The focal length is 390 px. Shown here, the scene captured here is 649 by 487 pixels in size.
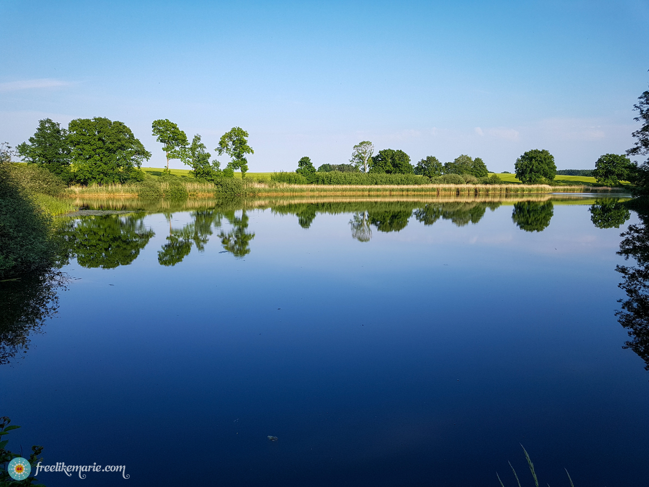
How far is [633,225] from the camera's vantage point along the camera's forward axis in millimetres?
18922

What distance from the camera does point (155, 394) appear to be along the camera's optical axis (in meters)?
4.11

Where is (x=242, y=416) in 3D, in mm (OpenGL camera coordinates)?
(-782, -1653, -3695)

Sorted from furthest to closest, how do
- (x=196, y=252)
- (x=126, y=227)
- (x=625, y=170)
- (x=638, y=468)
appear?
1. (x=625, y=170)
2. (x=126, y=227)
3. (x=196, y=252)
4. (x=638, y=468)

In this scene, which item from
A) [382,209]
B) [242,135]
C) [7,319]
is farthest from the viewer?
[242,135]

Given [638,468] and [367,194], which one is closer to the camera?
[638,468]

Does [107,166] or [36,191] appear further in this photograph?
[107,166]

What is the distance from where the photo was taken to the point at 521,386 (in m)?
4.25

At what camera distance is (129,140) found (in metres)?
44.0

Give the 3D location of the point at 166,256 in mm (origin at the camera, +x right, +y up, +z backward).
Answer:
(-4643, -392, -11328)

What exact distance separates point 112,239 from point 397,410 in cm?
1350

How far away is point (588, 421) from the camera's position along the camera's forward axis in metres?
3.66

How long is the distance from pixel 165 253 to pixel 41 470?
9226mm

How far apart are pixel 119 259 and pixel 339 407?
9.43m

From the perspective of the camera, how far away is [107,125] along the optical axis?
139 feet

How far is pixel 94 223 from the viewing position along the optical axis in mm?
18594

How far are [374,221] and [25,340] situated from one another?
667 inches

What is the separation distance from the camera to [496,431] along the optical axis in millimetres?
3498

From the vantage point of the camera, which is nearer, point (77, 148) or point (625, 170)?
point (77, 148)

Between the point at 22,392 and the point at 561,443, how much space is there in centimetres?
536

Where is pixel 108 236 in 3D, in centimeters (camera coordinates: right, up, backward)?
(-826, 26, -1477)

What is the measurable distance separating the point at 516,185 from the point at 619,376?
62.4 metres

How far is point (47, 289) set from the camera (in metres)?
8.17
